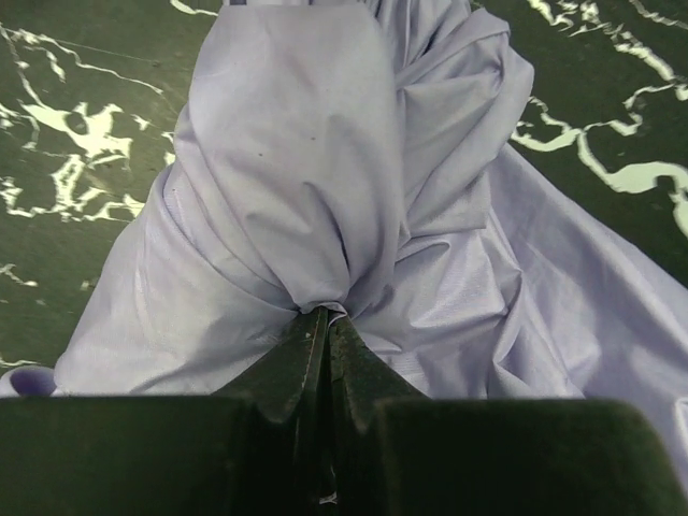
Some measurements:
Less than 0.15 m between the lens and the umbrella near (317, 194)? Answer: yep
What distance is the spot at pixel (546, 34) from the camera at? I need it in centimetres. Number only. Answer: 18.6
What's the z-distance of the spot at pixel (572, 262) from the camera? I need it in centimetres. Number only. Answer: 15.2
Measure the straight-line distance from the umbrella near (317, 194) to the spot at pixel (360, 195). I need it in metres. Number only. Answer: 0.009
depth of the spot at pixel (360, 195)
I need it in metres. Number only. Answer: 0.102
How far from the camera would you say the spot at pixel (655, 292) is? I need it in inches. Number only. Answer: 5.6
